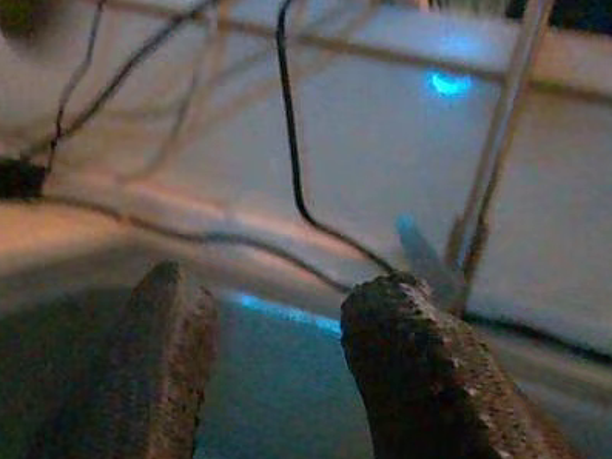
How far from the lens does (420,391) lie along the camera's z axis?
0.249 ft

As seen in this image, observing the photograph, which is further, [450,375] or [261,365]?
[261,365]

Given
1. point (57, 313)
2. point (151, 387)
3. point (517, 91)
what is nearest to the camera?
point (151, 387)

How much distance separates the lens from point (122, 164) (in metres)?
0.575

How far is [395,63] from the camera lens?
50.4 cm

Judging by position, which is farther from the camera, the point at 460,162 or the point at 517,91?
the point at 460,162

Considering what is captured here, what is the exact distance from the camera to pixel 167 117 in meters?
0.553

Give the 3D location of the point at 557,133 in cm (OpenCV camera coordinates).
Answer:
(18.8, -7.2, 49.1)

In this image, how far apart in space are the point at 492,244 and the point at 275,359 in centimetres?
19.9

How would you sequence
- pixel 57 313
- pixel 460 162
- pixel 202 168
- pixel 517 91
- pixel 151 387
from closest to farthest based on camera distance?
pixel 151 387, pixel 57 313, pixel 517 91, pixel 460 162, pixel 202 168

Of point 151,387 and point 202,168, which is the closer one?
point 151,387

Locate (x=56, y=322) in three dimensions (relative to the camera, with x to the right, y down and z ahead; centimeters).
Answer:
(-15.6, 5.8, 37.2)

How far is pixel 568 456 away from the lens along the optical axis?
0.065 m

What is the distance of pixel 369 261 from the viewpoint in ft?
1.706

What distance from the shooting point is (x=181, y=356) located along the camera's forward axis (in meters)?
0.075

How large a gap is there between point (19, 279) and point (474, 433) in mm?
370

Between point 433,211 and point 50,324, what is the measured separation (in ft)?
0.994

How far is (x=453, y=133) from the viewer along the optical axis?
0.498m

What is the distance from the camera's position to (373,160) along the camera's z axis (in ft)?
1.691

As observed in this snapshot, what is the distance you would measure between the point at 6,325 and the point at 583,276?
41.8cm

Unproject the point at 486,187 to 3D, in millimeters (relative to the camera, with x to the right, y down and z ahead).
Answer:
(128, -30, 460)

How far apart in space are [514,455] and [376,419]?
0.088 ft

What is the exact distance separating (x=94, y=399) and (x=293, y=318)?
1.294 ft
